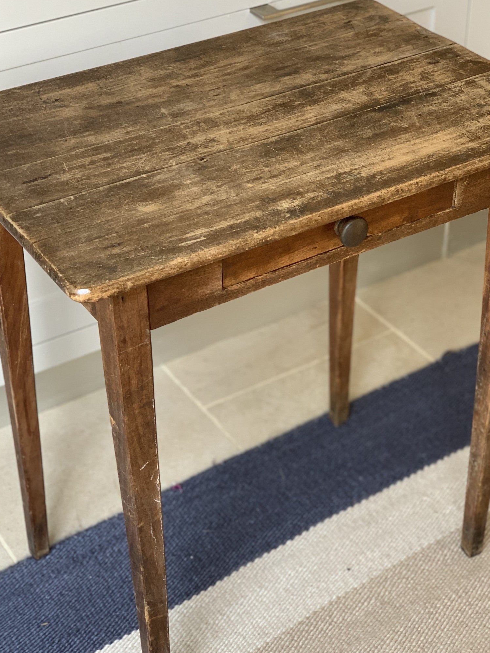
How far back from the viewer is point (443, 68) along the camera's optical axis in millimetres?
1324

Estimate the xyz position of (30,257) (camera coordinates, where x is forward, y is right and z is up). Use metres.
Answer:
(1.67, -0.38, 0.12)

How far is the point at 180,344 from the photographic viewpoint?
2.01m

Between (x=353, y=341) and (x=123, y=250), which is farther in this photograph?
(x=353, y=341)

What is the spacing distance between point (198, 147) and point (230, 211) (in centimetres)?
16

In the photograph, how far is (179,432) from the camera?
6.09 ft

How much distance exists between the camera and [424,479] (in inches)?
68.1

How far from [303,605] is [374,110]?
0.78 m

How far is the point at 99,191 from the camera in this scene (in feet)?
3.64

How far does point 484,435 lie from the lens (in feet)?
4.75

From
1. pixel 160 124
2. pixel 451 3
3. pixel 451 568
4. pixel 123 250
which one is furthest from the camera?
pixel 451 3

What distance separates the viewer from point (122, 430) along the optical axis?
3.60 ft

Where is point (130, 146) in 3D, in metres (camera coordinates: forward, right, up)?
(1.19, -0.14, 0.22)

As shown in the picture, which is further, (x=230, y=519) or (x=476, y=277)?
(x=476, y=277)

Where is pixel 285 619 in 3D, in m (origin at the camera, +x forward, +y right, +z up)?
(1.49, 0.06, -0.46)

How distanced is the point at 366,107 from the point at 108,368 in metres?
0.49

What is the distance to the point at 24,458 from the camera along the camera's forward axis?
152 centimetres

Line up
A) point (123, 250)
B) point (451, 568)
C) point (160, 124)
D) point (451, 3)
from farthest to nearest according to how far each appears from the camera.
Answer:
point (451, 3), point (451, 568), point (160, 124), point (123, 250)

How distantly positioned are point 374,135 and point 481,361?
408 millimetres

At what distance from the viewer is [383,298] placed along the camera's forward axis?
2176 millimetres

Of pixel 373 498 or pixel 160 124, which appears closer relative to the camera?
pixel 160 124

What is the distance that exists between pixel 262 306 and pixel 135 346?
104cm

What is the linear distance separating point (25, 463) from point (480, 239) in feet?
4.27
